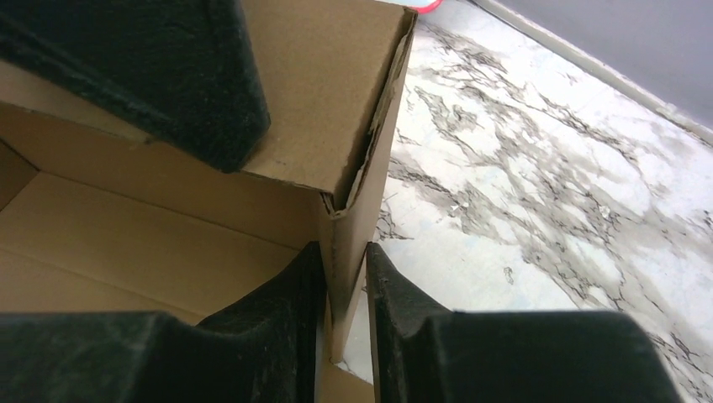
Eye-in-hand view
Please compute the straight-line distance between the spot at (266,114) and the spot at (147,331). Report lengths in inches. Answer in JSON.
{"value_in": 1.7}
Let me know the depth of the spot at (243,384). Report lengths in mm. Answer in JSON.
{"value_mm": 54}
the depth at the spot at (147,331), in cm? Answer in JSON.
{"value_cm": 3.3}
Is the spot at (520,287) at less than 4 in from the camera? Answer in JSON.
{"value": false}
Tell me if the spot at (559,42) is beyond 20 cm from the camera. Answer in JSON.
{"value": true}
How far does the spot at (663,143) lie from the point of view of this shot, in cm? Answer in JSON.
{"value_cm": 32.6}
